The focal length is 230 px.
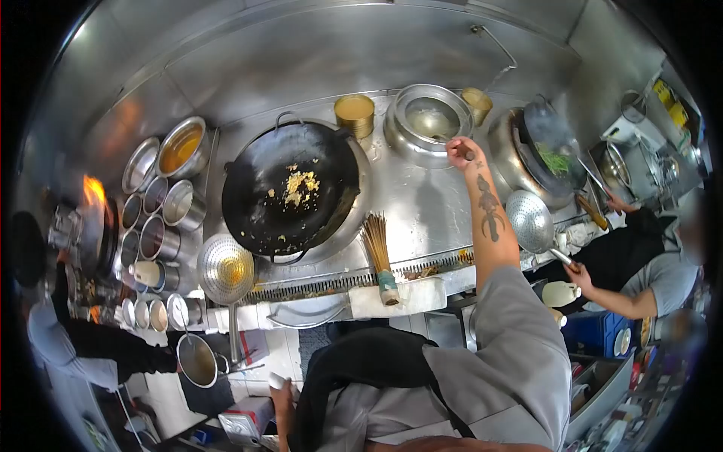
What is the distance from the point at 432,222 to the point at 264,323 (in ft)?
2.204

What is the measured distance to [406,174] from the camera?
0.863m

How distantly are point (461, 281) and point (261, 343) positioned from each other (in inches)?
49.97

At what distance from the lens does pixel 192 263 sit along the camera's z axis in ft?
2.320

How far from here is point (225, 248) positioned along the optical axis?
720 millimetres

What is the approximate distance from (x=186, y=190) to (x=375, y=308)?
79.8cm

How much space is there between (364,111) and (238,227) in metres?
0.612

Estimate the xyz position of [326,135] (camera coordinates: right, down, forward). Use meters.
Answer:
(-0.124, -0.312, 0.709)

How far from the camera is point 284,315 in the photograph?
0.652 m

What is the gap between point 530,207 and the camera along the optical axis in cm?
76.1

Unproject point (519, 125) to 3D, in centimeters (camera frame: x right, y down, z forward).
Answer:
(70.2, -47.3, 78.9)

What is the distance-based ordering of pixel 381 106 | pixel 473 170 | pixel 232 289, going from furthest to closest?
pixel 381 106 > pixel 232 289 > pixel 473 170

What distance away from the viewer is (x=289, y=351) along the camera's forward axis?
1290 millimetres

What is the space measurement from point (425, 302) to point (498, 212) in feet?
1.214

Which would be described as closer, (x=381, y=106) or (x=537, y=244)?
(x=537, y=244)

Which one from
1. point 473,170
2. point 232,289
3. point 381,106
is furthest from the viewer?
point 381,106

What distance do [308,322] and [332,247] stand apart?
0.842 feet

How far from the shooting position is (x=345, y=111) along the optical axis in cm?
78.1

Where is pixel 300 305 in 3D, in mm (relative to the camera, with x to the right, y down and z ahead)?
(-191, 228, 659)

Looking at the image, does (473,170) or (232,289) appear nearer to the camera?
(473,170)

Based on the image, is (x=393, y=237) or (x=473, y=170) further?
(x=393, y=237)

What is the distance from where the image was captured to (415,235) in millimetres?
802

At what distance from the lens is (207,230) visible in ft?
2.670
